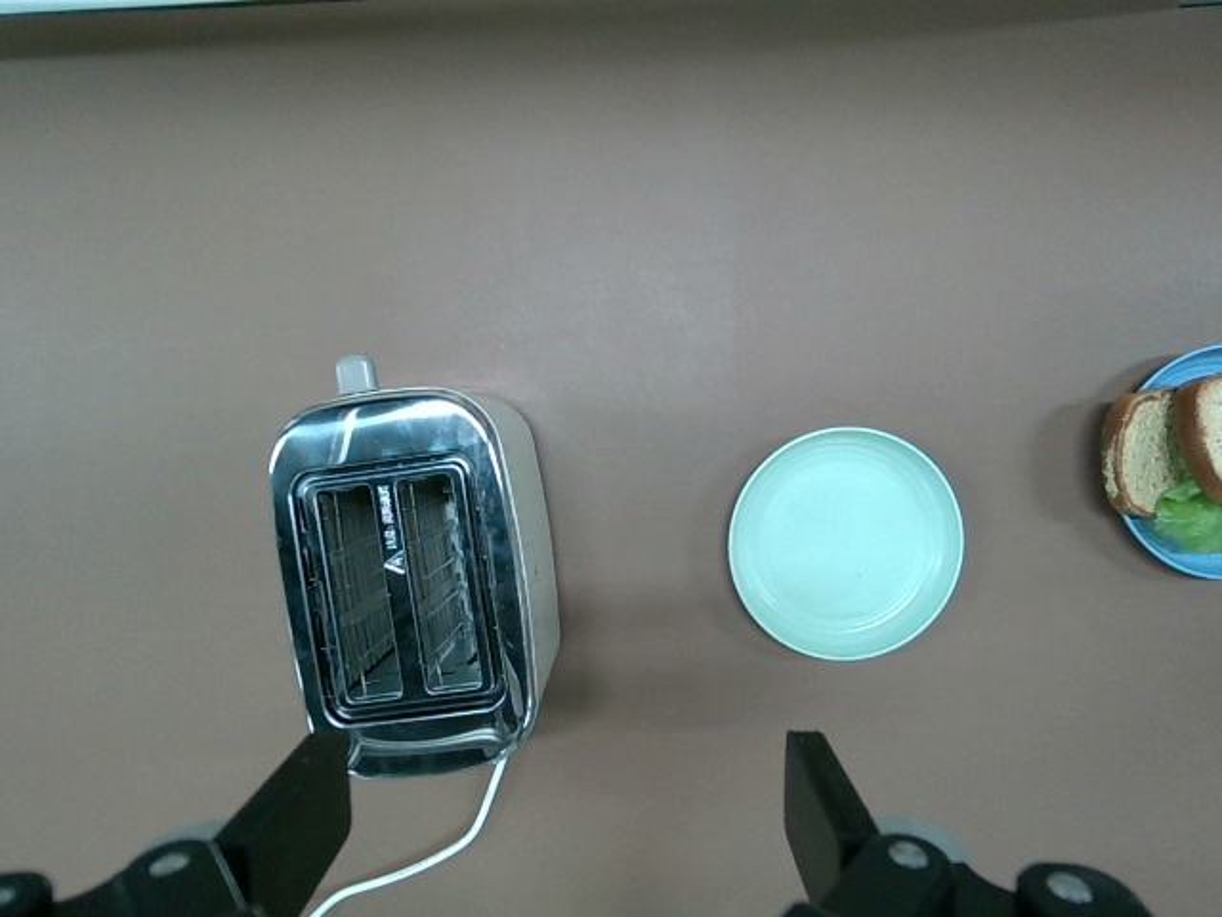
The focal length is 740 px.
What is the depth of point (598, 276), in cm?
63.6
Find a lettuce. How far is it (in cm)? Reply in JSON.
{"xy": [1186, 514], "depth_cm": 59.3}
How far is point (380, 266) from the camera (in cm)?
63.9
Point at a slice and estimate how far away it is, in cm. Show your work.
Pixel: (1138, 434)
Edges: (1135, 392), (1143, 514)
Size in pixels = √((1143 - 1135)² + (514 - 392)²) = 122 px
True size ≈ 9.9 cm
Distance from the camera = focal length · true size / size in pixels = 740 · 9.9 / 122 = 60.0 cm
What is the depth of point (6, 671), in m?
0.67
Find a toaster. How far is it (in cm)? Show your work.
Pixel: (413, 535)
Edges: (393, 390), (445, 770)
Size in pixels = √((445 - 393)² + (770 - 390)²) = 384 px
True size ≈ 24.5 cm
Distance from the camera = focal length · true size / size in pixels = 740 · 24.5 / 384 = 47.2 cm
